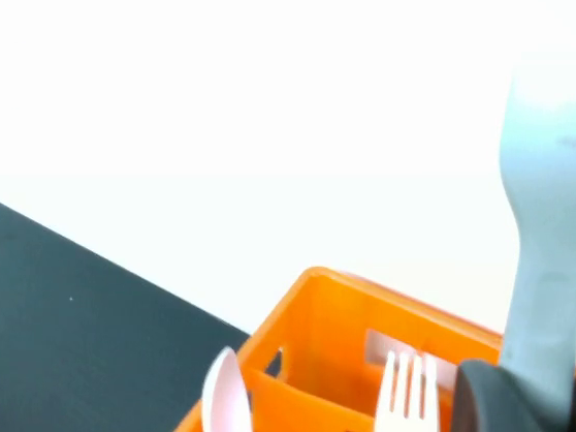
Query: How far is the grey fork seen at (x=558, y=205) from me, looking through this camera? (Unit: meters) Just the number.
Result: 0.117
Query: Is distance camera to the surface at (x=453, y=222) smaller than 0.71 m? Yes or no?
Result: Yes
Query: What's the z-distance of the surface at (x=395, y=73) from the camera? (Unit: meters) Just the number.
Result: 0.298
